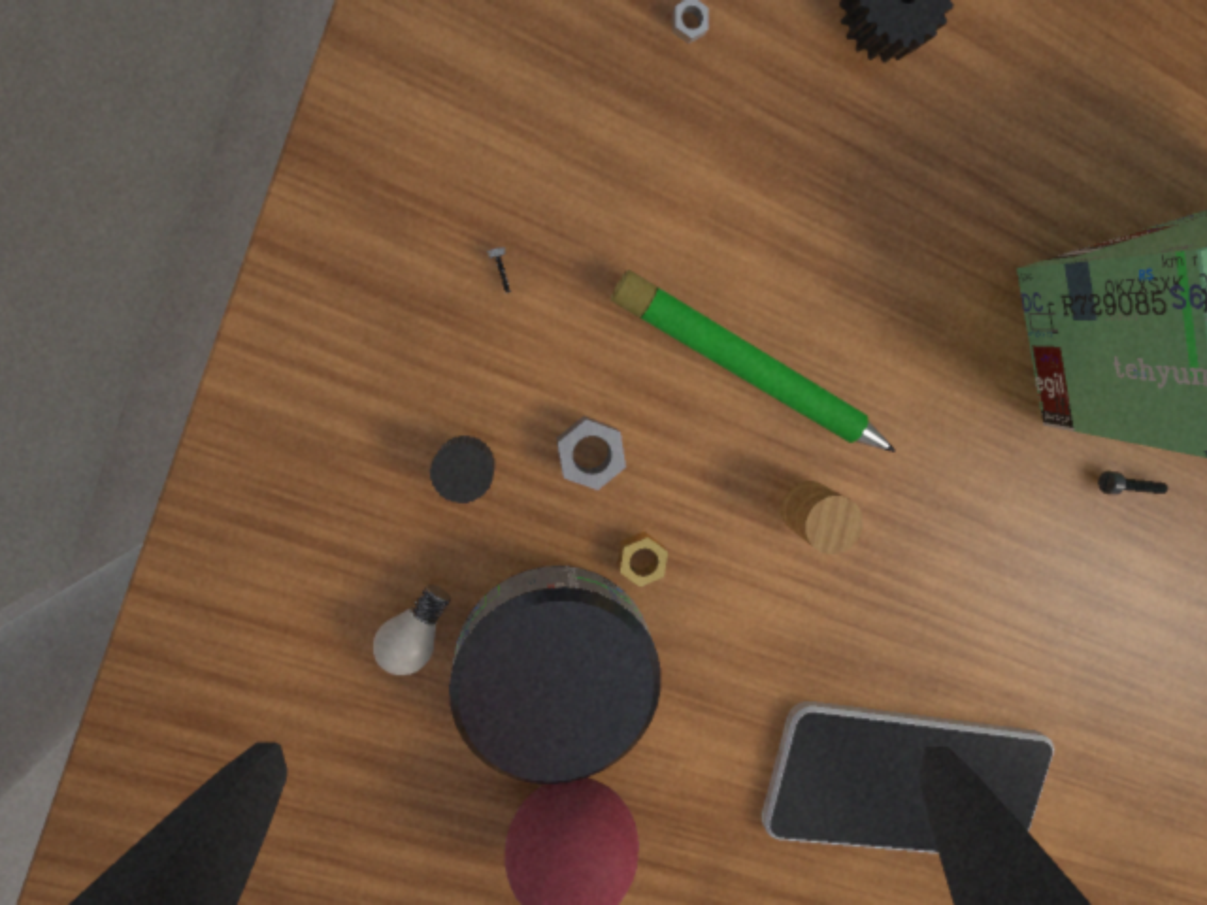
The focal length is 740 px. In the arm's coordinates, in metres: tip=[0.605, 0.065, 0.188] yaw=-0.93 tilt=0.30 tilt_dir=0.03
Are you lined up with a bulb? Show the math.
Bulb: pixel (410, 634)
Spot straight below the gripper: (551, 489)
Offset right in the picture ≈ -0.058 m
Offset up in the picture ≈ -0.053 m
Picture right, in the arm's axes = (cos(yaw), sin(yaw)) = (cos(-0.93), sin(-0.93)) = (0.598, -0.802)
Picture up, in the arm's axes = (-sin(yaw), cos(yaw)) = (0.802, 0.598)
Move = offset right * picture right + offset up * picture up = -0.058 * (0.598, -0.802) + (-0.053) * (0.802, 0.598) = (-0.077, 0.015) m
New position = tip + move = (0.605, 0.065) + (-0.077, 0.015) = (0.528, 0.080) m
Length of the move = sqrt((-0.077)^2 + 0.015^2) = 0.078 m
Lined up (within 0.02 m)? 0.078 >= 0.02, so no
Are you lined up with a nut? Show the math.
Nut: pixel (606, 466)
Spot straight below the gripper: (551, 489)
Offset right in the picture ≈ 0.022 m
Offset up in the picture ≈ 0.011 m
Picture right, in the arm's axes = (cos(yaw), sin(yaw)) = (cos(-0.93), sin(-0.93)) = (0.598, -0.802)
Picture up, in the arm's axes = (-sin(yaw), cos(yaw)) = (0.802, 0.598)
Move = offset right * picture right + offset up * picture up = 0.022 * (0.598, -0.802) + 0.011 * (0.802, 0.598) = (0.022, -0.011) m
New position = tip + move = (0.605, 0.065) + (0.022, -0.011) = (0.627, 0.054) m
Length of the move = sqrt(0.022^2 + (-0.011)^2) = 0.025 m
Lined up (within 0.02 m)? 0.025 >= 0.02, so no
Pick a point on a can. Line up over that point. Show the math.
Can: pixel (553, 675)
Spot straight below the gripper: (551, 489)
Offset right in the picture ≈ -0.002 m
Offset up in the picture ≈ -0.068 m
Picture right, in the arm's axes = (cos(yaw), sin(yaw)) = (cos(-0.93), sin(-0.93)) = (0.598, -0.802)
Picture up, in the arm's axes = (-sin(yaw), cos(yaw)) = (0.802, 0.598)
Move = offset right * picture right + offset up * picture up = -0.002 * (0.598, -0.802) + (-0.068) * (0.802, 0.598) = (-0.056, -0.039) m
New position = tip + move = (0.605, 0.065) + (-0.056, -0.039) = (0.549, 0.026) m
Length of the move = sqrt((-0.056)^2 + (-0.039)^2) = 0.068 m
Lined up already (within 0.02 m)? 0.068 >= 0.02, so no
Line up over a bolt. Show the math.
Bolt: pixel (500, 264)
Spot straight below the gripper: (551, 489)
Offset right in the picture ≈ -0.018 m
Offset up in the picture ≈ 0.092 m
Picture right, in the arm's axes = (cos(yaw), sin(yaw)) = (cos(-0.93), sin(-0.93)) = (0.598, -0.802)
Picture up, in the arm's axes = (-sin(yaw), cos(yaw)) = (0.802, 0.598)
Move = offset right * picture right + offset up * picture up = -0.018 * (0.598, -0.802) + 0.092 * (0.802, 0.598) = (0.063, 0.069) m
New position = tip + move = (0.605, 0.065) + (0.063, 0.069) = (0.668, 0.134) m
Length of the move = sqrt(0.063^2 + 0.069^2) = 0.093 m
Lined up already (within 0.02 m)? 0.093 >= 0.02, so no
